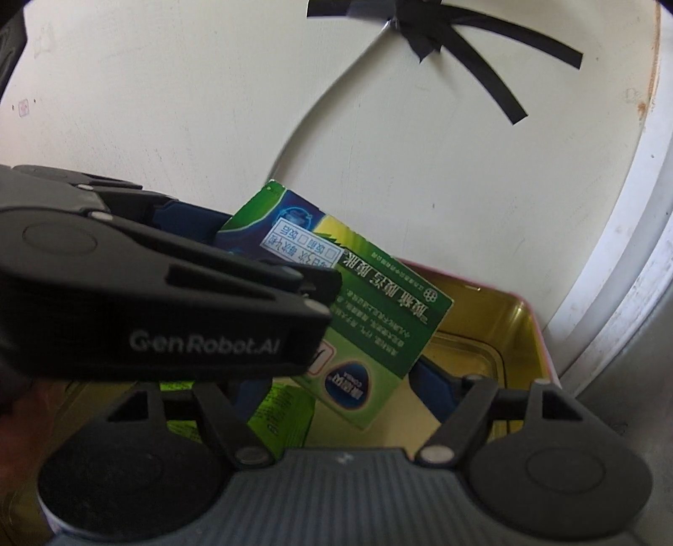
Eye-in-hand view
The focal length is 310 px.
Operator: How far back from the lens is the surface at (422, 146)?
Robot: 22.3 cm
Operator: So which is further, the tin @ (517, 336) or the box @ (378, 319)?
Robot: the tin
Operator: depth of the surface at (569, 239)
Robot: 25.9 cm
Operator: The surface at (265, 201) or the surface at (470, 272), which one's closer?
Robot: the surface at (265, 201)
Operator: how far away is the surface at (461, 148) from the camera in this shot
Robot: 22.0 cm
